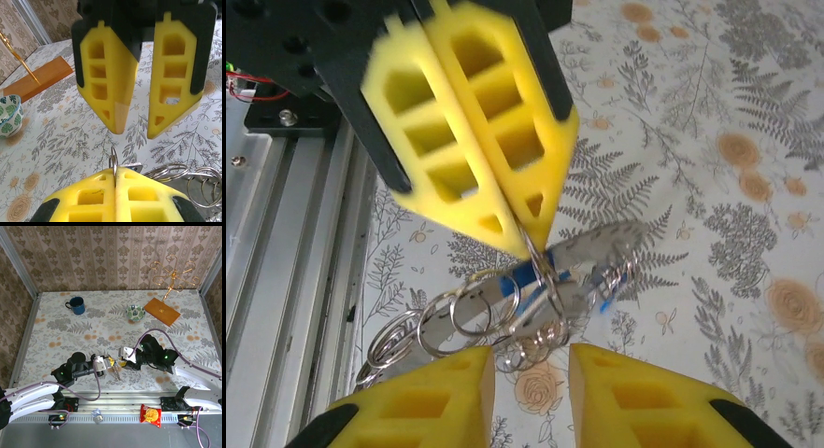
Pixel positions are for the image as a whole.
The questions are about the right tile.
From the camera's viewpoint, the closer of the surface at (679,275) and the surface at (312,322) is the surface at (312,322).
Of the pair the surface at (517,377) and the surface at (505,67), the one farther out is the surface at (517,377).
The 3D distance between the surface at (258,261) and the metal rail at (282,233) comes to 2.4 centimetres.
Of the surface at (484,112) and the surface at (258,261), the one sitting further away is the surface at (258,261).
The metal rail at (282,233) has a depth from the camera of 25.8 centimetres.
The distance separating the surface at (301,205) and the surface at (679,275) is roughly 28.6 centimetres.
